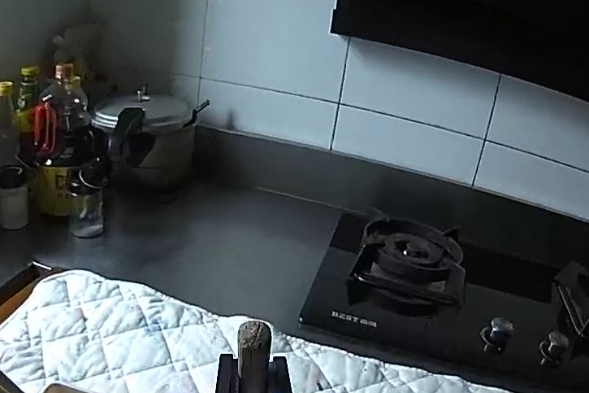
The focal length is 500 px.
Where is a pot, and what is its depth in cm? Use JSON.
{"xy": [149, 130], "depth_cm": 95.7}
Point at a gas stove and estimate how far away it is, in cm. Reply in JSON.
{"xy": [398, 284], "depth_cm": 81.9}
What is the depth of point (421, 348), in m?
0.704
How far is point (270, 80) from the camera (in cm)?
107.3
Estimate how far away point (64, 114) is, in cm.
84.7
